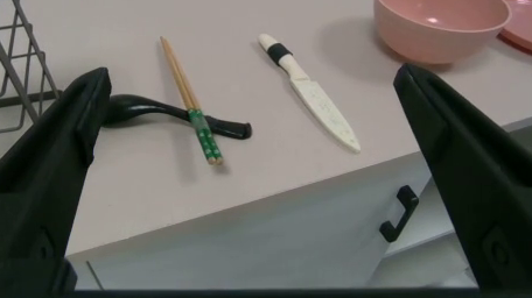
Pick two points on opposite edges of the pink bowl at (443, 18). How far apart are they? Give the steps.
Actual size ~ 14.5 cm
Endpoints: (375, 18), (509, 18)
Size in pixels = 509 - 375 = 134 px
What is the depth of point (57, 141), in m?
0.093
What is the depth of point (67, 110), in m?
0.103
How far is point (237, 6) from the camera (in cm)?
58.2
